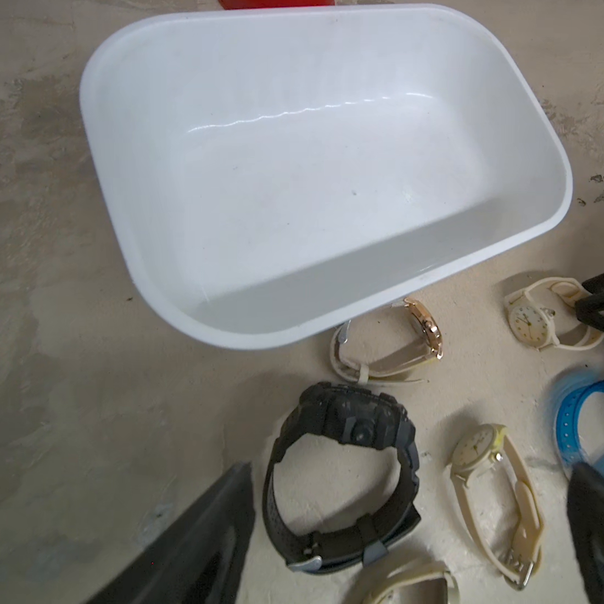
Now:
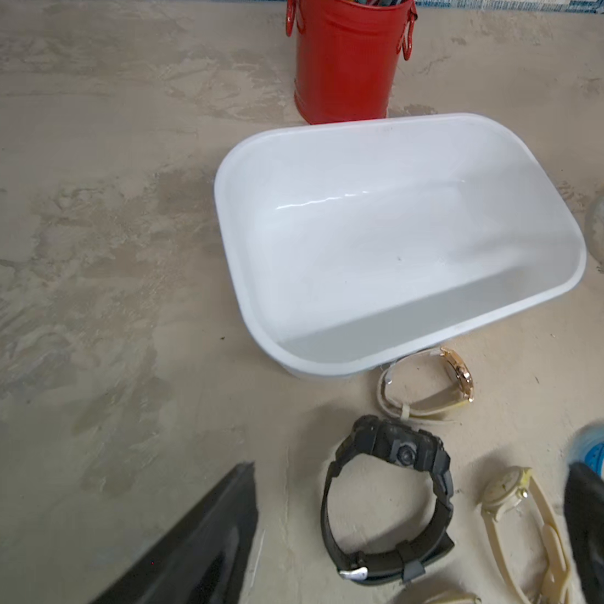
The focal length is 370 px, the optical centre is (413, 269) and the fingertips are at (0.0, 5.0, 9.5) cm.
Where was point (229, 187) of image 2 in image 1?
[104, 96]
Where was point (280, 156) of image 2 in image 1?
[183, 52]
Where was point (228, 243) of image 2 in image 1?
[105, 176]
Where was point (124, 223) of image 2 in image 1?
out of view
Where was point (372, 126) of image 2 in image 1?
[313, 14]
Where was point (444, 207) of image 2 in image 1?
[408, 129]
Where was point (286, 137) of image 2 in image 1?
[190, 25]
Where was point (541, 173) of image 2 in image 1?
[523, 87]
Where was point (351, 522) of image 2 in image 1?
[303, 500]
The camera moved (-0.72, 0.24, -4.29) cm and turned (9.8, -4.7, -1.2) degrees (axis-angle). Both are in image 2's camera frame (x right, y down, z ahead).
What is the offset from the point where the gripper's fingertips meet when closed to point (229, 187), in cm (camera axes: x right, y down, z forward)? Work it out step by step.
In image 1: (104, 96)
Lens distortion: small
Without the rotation = (104, 96) rotated by (-9.8, 4.7, 1.2) degrees = (171, 170)
Parallax in x = 171 - 229 = -58 px
Pixels from centre = 171 - 413 = -242 px
Depth = (focal length × move right - pixels from centre × move ahead) / parallax = (370 × (-0.72) - (-242) × (-4.29)) / (-58) = (-266.4 - 1038.18) / (-58) = -1304.58 / (-58) = 22.5 cm
Right of the camera ≈ -11.2 cm
Down from the camera ≈ -4.7 cm
From the fingertips = (right, down, depth) - fingertips = (-11.2, -4.7, 22.5) - (0.0, 5.0, 9.5) = (-11.2, -9.7, 13.0) cm
Between the fingers? no
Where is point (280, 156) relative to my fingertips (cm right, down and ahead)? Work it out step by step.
In image 1: (183, 52)
Lens distortion: small
Without the rotation = (183, 52) rotated by (-9.8, 4.7, 1.2) degrees = (242, 133)
Parallax in x = 242 - 280 = -38 px
Pixels from centre = 242 - 413 = -171 px
Depth = (focal length × move right - pixels from centre × move ahead) / parallax = (370 × (-0.72) - (-171) × (-4.29)) / (-38) = (-266.4 - 733.59) / (-38) = -999.99 / (-38) = 26.3 cm
Right of the camera ≈ -9.4 cm
Down from the camera ≈ -7.5 cm
From the fingertips = (right, down, depth) - fingertips = (-9.4, -7.5, 26.3) - (0.0, 5.0, 9.5) = (-9.4, -12.5, 16.8) cm
Between the fingers? no
